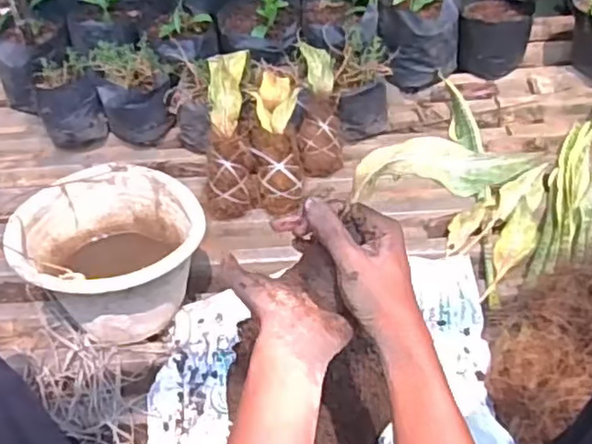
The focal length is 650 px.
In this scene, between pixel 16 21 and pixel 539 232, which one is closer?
pixel 539 232

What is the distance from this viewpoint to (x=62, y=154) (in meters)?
1.180

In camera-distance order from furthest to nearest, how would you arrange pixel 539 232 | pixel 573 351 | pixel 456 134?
pixel 456 134 → pixel 539 232 → pixel 573 351

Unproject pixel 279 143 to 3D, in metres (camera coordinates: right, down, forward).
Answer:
(-0.026, -0.122, 1.008)

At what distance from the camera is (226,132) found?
100.0cm

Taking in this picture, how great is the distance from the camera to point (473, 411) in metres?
0.771

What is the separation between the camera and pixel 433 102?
3.929 ft

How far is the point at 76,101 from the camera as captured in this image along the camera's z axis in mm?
1132

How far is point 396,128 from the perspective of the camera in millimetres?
1193

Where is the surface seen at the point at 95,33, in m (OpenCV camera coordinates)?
(-0.362, -0.339, 1.158)

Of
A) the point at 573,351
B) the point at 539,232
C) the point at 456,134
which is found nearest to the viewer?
the point at 573,351

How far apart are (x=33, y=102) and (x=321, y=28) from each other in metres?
0.526

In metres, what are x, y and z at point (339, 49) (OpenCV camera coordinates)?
(0.075, -0.299, 1.132)

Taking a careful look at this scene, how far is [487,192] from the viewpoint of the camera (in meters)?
1.034

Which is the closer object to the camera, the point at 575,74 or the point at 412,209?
the point at 412,209

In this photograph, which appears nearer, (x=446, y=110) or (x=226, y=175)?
(x=226, y=175)

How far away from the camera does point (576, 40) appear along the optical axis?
3.980ft

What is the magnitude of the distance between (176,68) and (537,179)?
635 mm

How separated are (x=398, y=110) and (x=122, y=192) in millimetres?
548

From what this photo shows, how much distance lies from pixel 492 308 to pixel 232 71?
52.3cm

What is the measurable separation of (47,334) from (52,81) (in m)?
0.470

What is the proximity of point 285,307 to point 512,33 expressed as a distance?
2.869 ft

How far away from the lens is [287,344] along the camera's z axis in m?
0.489
